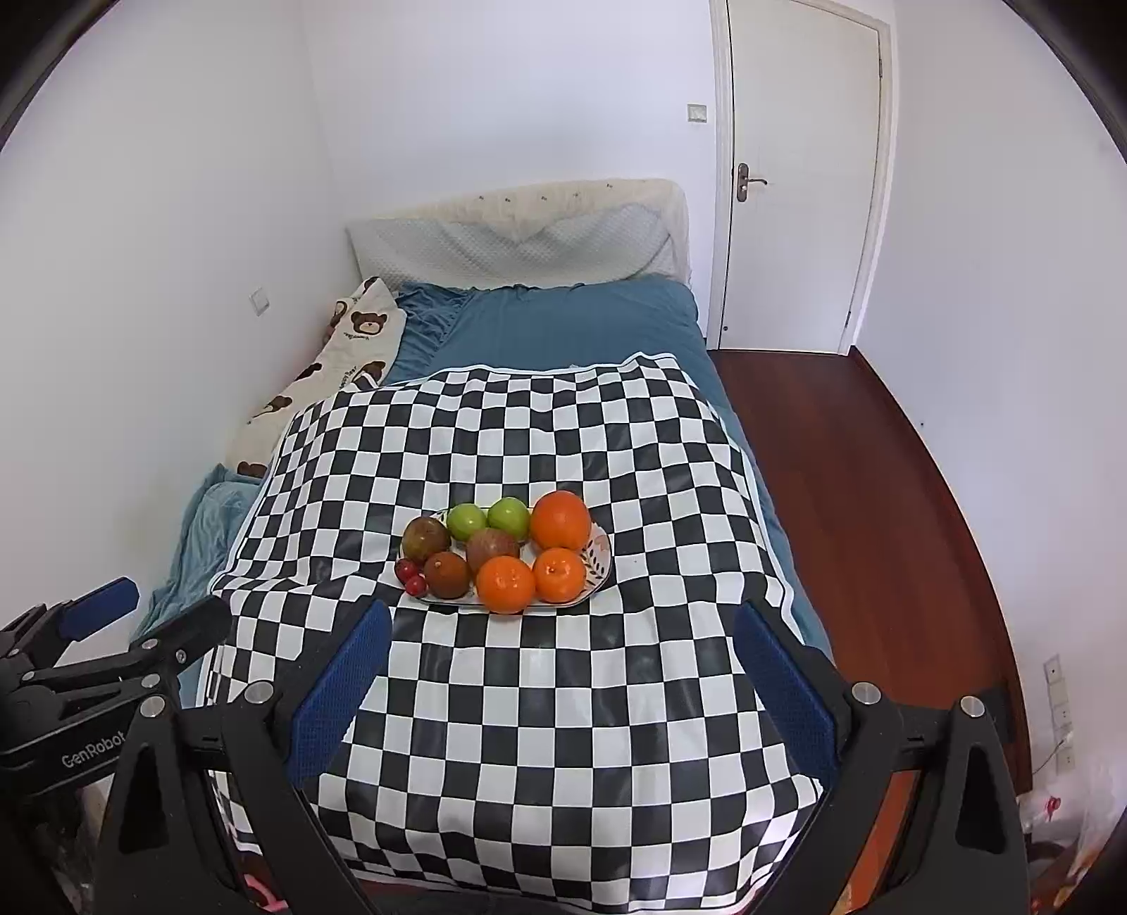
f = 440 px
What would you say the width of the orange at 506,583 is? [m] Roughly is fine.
0.06 metres
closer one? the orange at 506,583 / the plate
the orange
